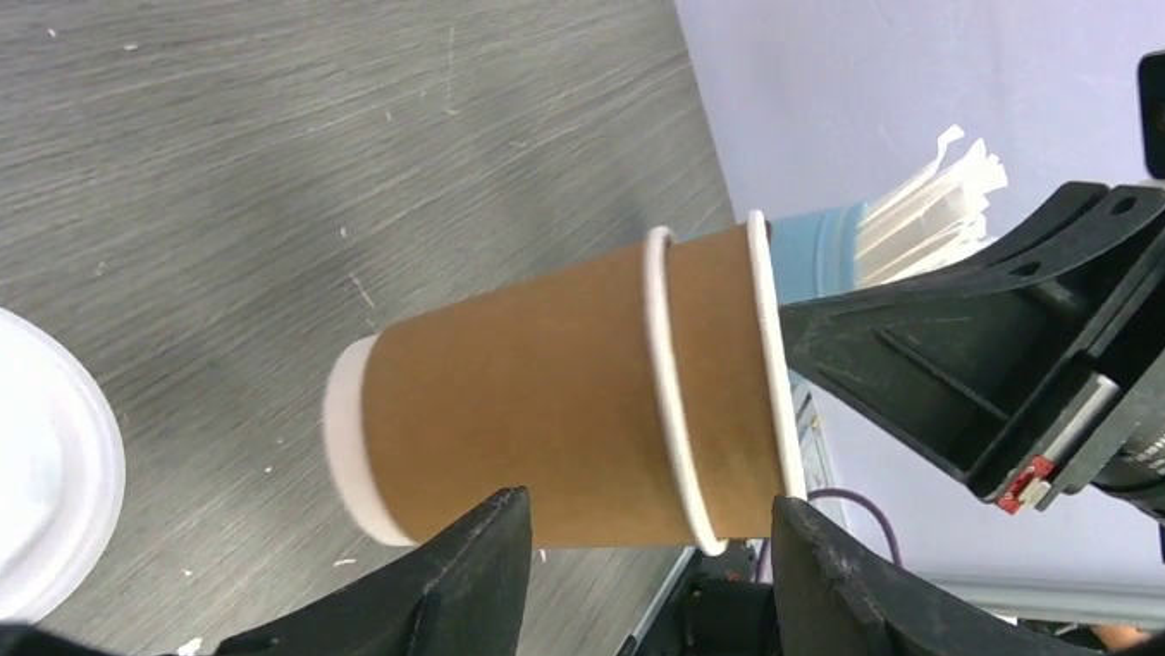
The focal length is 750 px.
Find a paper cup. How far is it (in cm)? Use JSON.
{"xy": [587, 386], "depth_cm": 16.3}
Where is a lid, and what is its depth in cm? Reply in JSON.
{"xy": [24, 429], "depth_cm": 19.7}
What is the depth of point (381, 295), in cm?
32.6
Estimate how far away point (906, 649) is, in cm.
7.1
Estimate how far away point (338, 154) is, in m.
0.310
